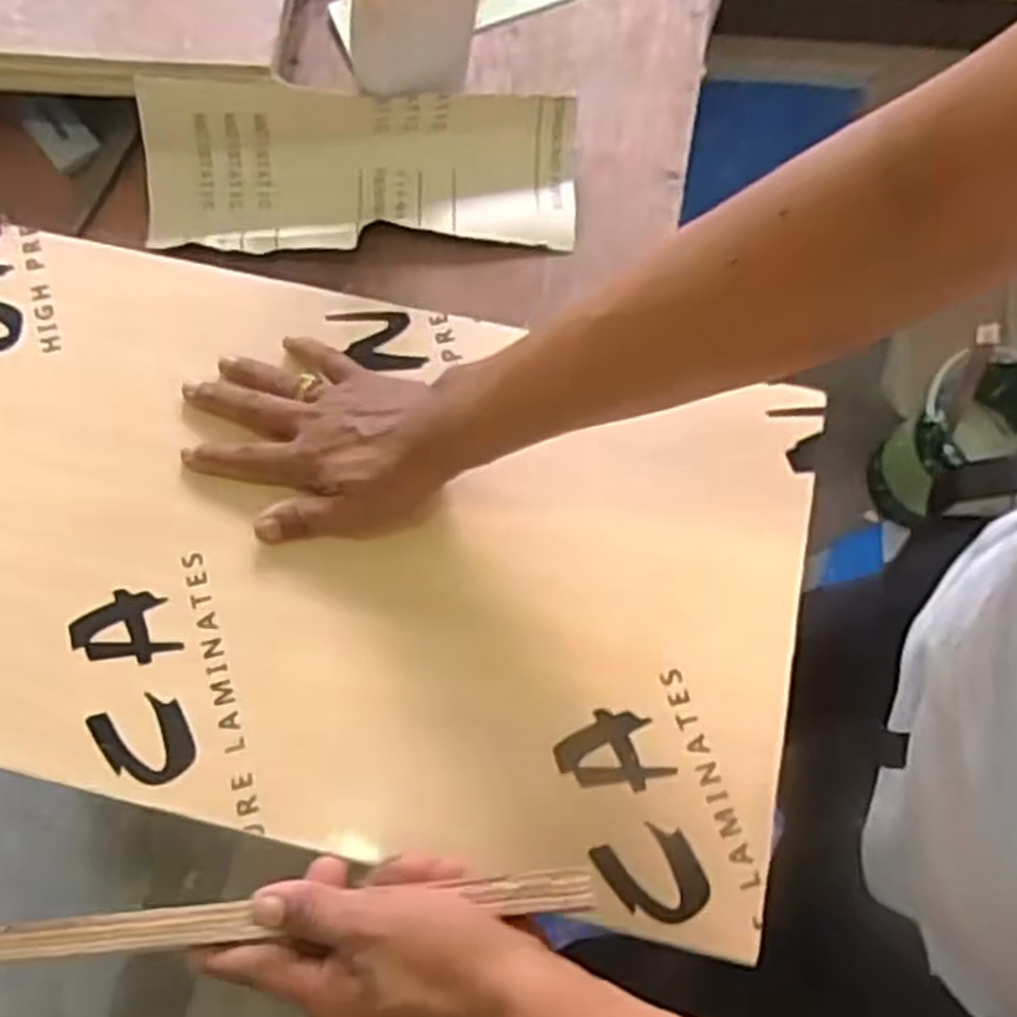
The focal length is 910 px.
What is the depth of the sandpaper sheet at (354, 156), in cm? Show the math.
Endpoints: (145, 164), (575, 175)
True size ≈ 31.0 cm
Apparent size = √((575 - 145)² + (175 - 164)²) = 430 px
Depth = focal length × true size / apparent size = 910 × 31.0 / 430 = 65.6 cm
